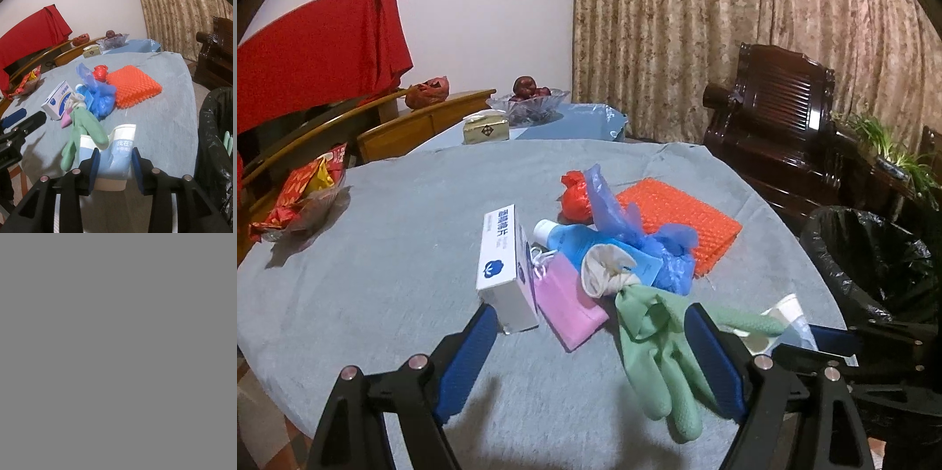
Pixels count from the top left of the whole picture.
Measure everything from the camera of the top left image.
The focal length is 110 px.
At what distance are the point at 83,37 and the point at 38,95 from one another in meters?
1.208

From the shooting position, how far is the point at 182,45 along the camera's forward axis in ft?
4.755

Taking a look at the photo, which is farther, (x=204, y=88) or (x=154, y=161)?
(x=204, y=88)

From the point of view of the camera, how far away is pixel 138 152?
4.14 inches

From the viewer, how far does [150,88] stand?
0.206m

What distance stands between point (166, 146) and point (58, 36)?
1.494m

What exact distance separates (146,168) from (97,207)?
0.092 metres

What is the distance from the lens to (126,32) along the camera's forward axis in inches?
67.34

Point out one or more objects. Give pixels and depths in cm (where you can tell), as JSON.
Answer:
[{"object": "black trash bag", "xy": [226, 143]}, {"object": "grey table", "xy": [165, 107], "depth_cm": 18.5}, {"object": "green rubber glove", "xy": [86, 132], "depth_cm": 14.3}]

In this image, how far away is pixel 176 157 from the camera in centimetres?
11.8

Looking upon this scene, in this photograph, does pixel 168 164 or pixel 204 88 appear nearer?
pixel 168 164

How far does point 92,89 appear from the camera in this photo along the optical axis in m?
0.232

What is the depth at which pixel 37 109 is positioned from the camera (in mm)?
343

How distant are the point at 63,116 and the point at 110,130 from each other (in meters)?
0.130

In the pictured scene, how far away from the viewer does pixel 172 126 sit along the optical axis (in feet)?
0.498

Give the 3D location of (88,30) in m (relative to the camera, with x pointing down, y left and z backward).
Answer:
(-1.421, 0.438, -1.358)

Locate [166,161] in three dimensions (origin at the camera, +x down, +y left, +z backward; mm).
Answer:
(57, -63, -121)
